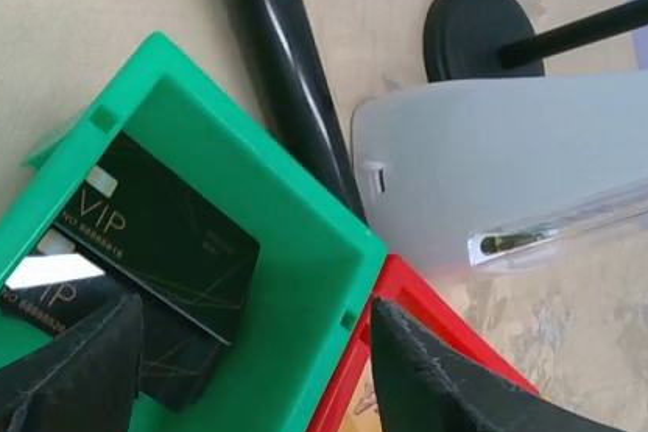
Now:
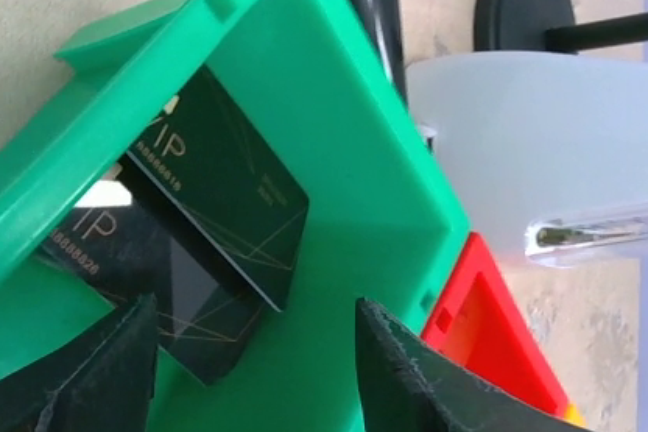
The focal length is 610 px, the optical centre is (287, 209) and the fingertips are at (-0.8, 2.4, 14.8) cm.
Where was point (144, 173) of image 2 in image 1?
[86, 248]
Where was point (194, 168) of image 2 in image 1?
[136, 237]
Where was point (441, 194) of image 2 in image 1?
[349, 227]
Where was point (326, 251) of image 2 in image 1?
[276, 287]
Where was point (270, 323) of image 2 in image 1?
[230, 355]
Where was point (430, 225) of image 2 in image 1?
[348, 254]
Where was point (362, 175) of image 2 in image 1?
[284, 221]
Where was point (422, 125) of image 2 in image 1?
[371, 161]
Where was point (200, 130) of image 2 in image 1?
[140, 205]
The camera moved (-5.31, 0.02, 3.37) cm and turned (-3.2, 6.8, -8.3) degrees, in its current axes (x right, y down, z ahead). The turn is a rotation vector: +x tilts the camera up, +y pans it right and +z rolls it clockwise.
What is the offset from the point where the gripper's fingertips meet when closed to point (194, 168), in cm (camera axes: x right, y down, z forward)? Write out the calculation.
Same point in image 1: (136, 237)
Lens distortion: small
With the camera's turn undone = (136, 237) rotated by (3.2, -6.8, 8.3) degrees = (57, 175)
Shift in x = 57 - 194 = -137 px
Pixels from centre = 57 - 287 = -230 px
Depth = (focal length · move right - pixels from centre · move ahead) / shift = (610 · (-5.31) - (-230) · 3.37) / (-137) = (-3239.1 - (-775.1)) / (-137) = -2464 / (-137) = 18.0 cm
Right of the camera = (x - centre x) · depth / focal length = (194 - 287) · 18.0 / 610 = -2.7 cm
Down from the camera = (y - centre y) · depth / focal length = (168 - 209) · 18.0 / 610 = -1.2 cm
From the fingertips = (right, down, depth) - fingertips = (-2.7, -1.2, 18.0) - (-0.8, 2.4, 14.8) = (-1.9, -3.6, 3.2) cm
Would closing now pinch that exact spot? no
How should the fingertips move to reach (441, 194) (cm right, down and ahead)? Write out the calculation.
Same point in image 1: (349, 227)
Lens distortion: small
With the camera's turn undone = (349, 227) rotated by (3.2, -6.8, 8.3) degrees = (276, 196)
Shift in x = 276 - 441 = -165 px
Pixels from centre = 276 - 287 = -11 px
Depth = (focal length · move right - pixels from centre · move ahead) / shift = (610 · (-5.31) - (-11) · 3.37) / (-165) = (-3239.1 - (-37.07)) / (-165) = -3202.03 / (-165) = 19.4 cm
Right of the camera = (x - centre x) · depth / focal length = (441 - 287) · 19.4 / 610 = 4.9 cm
Down from the camera = (y - centre y) · depth / focal length = (194 - 209) · 19.4 / 610 = -0.5 cm
From the fingertips = (right, down, depth) - fingertips = (4.9, -0.5, 19.4) - (-0.8, 2.4, 14.8) = (5.7, -2.9, 4.6) cm
Would closing now pinch that exact spot? no
